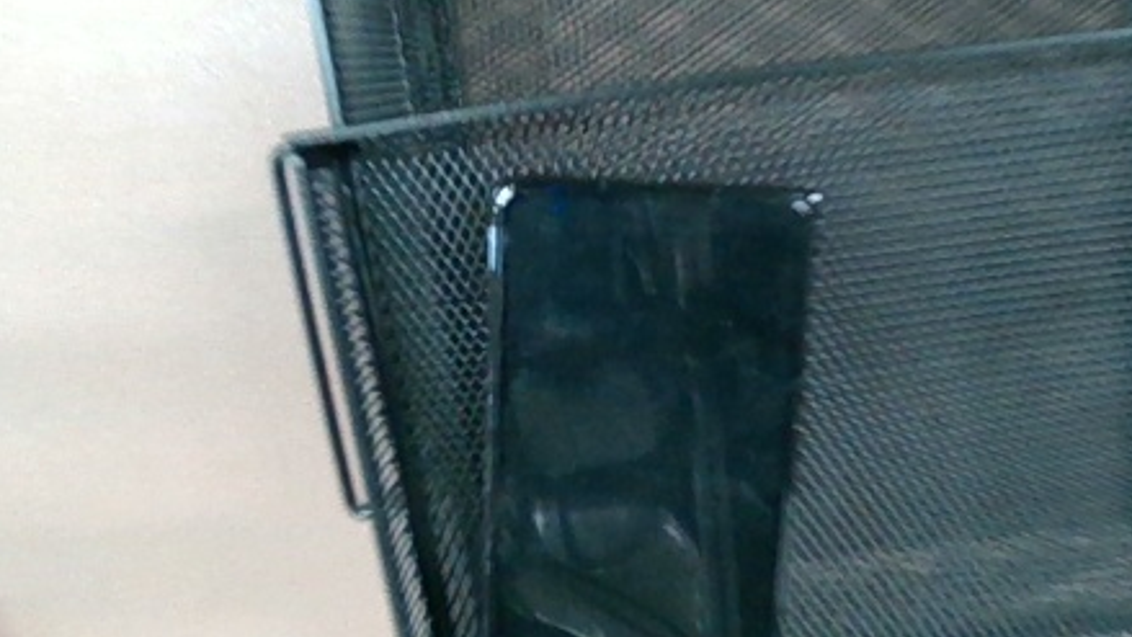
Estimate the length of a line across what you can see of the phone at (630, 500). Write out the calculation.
True span ≈ 7.4 cm
Endpoints: (489, 497), (783, 505)
Span in pixels = sqrt((783 - 489)^2 + (505 - 497)^2) = 294 px
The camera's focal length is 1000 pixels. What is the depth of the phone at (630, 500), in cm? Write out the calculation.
Distance = focal length * true span / span in pixels = 1000 * 7.4 / 294 = 25.2 cm
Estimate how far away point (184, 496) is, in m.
0.377
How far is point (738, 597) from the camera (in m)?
0.258
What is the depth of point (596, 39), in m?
0.344
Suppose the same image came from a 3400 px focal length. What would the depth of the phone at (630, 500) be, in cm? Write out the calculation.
Distance = focal length * true span / span in pixels = 3400 * 7.4 / 294 = 85.6 cm
